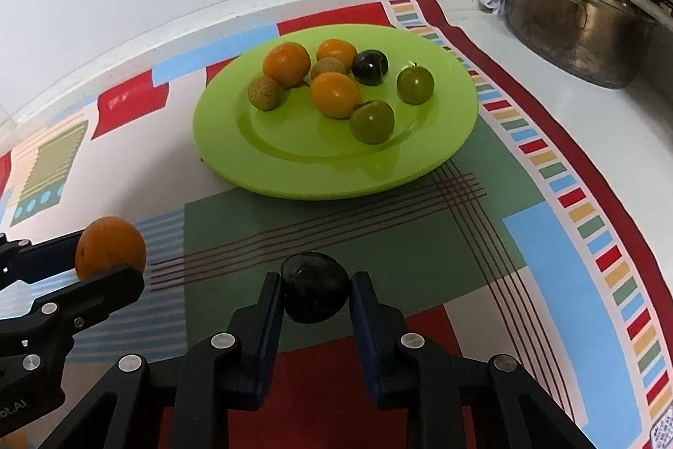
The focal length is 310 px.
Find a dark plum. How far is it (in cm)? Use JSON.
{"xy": [315, 287], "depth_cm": 11.1}
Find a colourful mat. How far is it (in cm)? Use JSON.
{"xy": [566, 253], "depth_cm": 13.6}
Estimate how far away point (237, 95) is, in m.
0.247
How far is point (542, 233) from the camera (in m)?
0.147
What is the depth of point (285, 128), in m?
0.223
